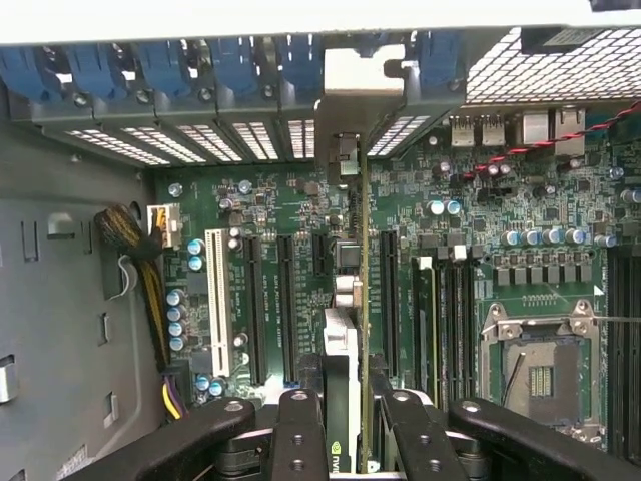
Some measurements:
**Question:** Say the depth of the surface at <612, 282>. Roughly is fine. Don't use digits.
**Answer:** twenty-five centimetres

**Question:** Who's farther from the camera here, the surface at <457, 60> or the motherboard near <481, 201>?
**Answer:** the motherboard near <481, 201>

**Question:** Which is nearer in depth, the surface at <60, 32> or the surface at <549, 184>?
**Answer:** the surface at <60, 32>

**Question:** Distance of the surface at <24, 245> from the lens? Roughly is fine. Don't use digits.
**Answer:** thirteen centimetres

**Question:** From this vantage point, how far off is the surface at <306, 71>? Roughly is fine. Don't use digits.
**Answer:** twelve centimetres

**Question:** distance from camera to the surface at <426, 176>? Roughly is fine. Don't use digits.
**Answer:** twenty-four centimetres

